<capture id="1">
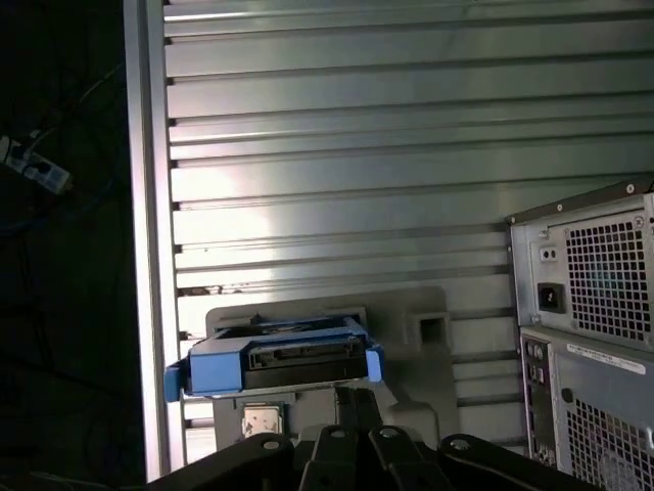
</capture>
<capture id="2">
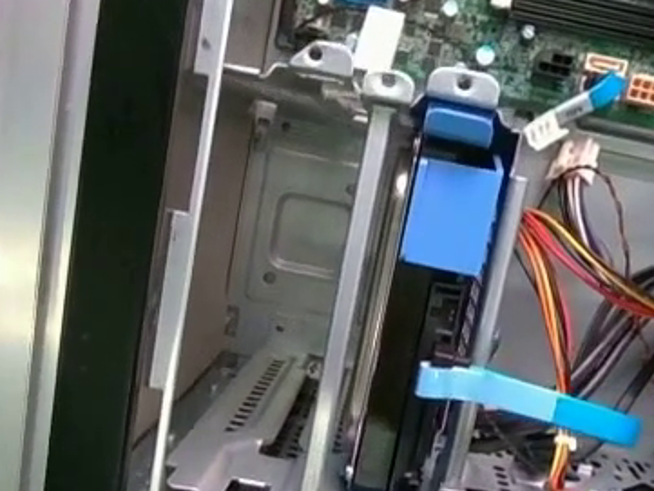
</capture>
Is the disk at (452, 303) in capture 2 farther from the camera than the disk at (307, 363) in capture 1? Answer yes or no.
No

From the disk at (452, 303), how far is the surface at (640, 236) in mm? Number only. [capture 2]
176

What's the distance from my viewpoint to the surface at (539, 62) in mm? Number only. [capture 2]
294

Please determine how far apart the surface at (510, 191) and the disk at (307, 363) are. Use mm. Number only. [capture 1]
275

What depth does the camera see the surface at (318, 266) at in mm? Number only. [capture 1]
375

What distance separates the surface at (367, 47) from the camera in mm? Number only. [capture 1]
386

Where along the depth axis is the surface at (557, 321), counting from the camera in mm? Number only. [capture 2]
270

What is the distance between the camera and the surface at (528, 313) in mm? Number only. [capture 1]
362

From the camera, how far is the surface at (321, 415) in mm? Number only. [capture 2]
191

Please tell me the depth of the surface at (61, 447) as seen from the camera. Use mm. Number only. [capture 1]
1170

